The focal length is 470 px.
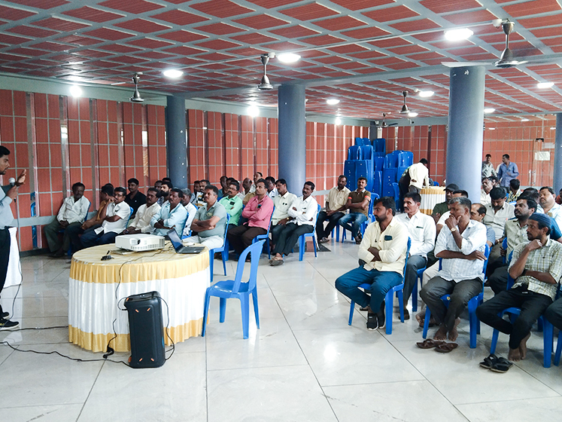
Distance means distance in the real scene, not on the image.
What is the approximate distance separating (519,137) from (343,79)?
11579 mm

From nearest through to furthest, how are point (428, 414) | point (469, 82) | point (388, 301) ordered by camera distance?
point (428, 414)
point (388, 301)
point (469, 82)

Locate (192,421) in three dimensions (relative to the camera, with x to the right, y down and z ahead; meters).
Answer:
(-0.58, 1.37, 3.07)

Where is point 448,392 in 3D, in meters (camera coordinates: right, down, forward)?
(1.22, 1.33, 3.48)

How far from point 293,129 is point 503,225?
14.1ft

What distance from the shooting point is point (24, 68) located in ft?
25.6

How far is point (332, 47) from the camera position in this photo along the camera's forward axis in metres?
6.41

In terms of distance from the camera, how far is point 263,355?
13.6 ft

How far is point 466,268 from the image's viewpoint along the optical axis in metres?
4.56

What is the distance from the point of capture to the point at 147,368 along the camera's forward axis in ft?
12.6

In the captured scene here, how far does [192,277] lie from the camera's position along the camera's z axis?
4318 millimetres

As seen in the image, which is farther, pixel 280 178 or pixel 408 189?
pixel 408 189

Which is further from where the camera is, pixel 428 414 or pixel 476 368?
pixel 476 368

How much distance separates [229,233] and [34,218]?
3.79 m

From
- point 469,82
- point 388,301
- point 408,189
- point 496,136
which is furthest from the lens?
point 496,136

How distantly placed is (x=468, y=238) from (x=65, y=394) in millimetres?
3692

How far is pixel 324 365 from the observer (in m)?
3.94

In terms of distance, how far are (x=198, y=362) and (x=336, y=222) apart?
5.79m

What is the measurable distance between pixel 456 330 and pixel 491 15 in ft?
10.6

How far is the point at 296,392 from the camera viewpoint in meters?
3.46

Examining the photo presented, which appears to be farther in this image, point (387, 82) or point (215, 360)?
point (387, 82)

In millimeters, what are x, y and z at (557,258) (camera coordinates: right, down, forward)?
(2325, 402, 4005)

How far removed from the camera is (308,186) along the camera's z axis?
8.60 m
